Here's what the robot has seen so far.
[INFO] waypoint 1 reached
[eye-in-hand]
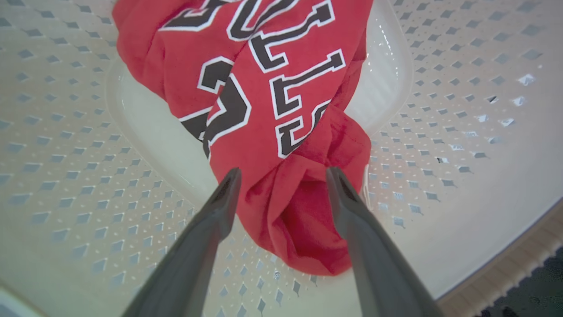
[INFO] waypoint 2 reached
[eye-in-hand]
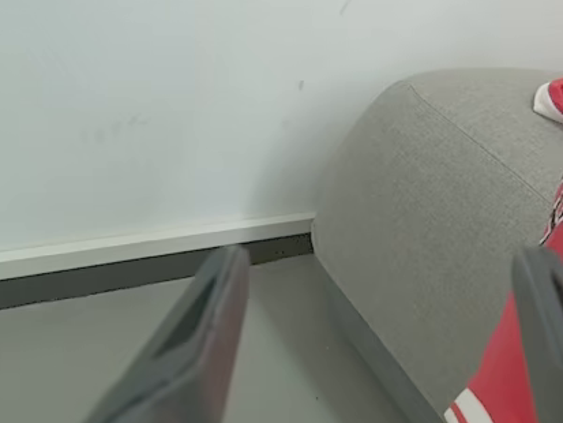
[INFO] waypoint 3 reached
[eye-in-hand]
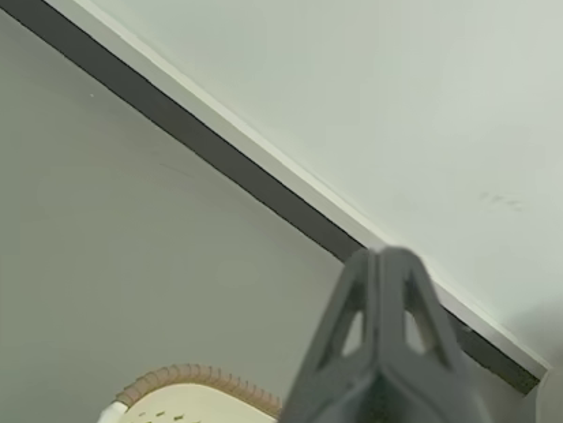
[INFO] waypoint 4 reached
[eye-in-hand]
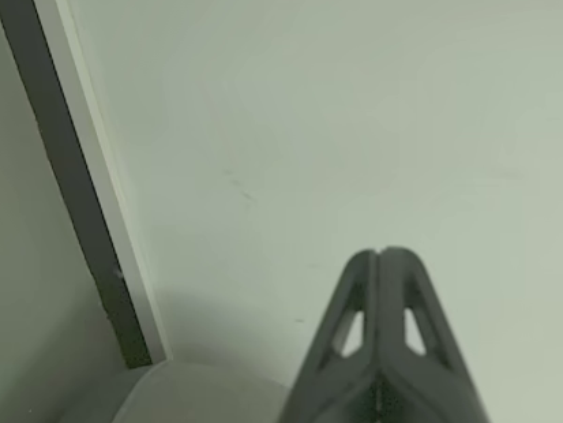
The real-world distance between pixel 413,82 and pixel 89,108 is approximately 33 centimeters.
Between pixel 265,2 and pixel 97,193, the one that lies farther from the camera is pixel 97,193.
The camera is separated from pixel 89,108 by 69 centimeters.
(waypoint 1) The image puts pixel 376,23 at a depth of 21 centimeters.
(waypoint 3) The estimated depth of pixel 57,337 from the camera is 54 centimeters.
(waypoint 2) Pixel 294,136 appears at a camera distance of 78 centimeters.
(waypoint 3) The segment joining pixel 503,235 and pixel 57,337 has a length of 47 centimeters.
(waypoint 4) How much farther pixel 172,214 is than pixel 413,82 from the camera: 18 centimeters.
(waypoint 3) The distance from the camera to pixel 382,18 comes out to 60 centimeters.
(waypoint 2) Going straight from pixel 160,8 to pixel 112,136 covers 13 centimeters.
